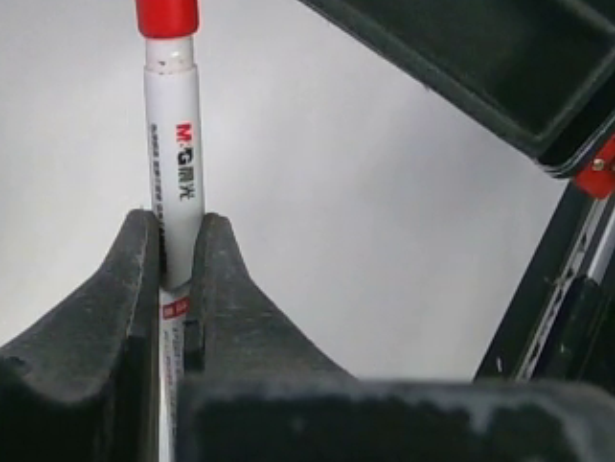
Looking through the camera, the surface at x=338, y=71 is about 38.6 cm away.
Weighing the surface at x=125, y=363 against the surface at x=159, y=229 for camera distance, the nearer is the surface at x=125, y=363.
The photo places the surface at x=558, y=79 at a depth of 12.8 cm.
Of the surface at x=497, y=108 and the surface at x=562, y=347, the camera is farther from the surface at x=562, y=347.
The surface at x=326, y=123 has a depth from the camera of 37.3 cm.
